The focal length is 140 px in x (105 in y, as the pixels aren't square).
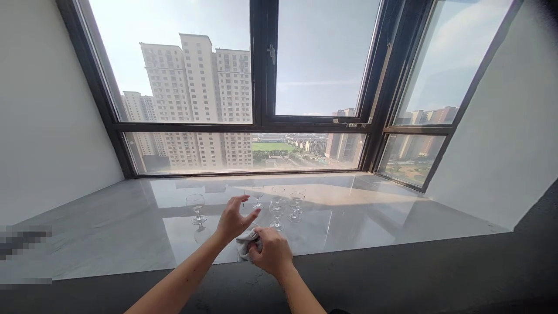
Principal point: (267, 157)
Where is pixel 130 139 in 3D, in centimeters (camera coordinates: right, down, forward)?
(-91.8, -16.1, 90.4)

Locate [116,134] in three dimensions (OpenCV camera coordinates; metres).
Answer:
(-0.941, -0.191, 0.838)

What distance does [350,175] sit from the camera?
1119mm

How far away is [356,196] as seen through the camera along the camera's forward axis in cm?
71.3

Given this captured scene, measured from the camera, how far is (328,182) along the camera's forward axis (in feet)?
3.313

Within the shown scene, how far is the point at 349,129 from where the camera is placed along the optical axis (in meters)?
1.006

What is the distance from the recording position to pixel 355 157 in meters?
1.183

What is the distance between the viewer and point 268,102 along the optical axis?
850 mm

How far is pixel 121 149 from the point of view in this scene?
2.879ft

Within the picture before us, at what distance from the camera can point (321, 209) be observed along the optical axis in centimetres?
59.4

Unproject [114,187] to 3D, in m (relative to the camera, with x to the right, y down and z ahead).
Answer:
(-0.950, 0.243, 0.836)

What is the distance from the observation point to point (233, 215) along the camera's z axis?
0.347m
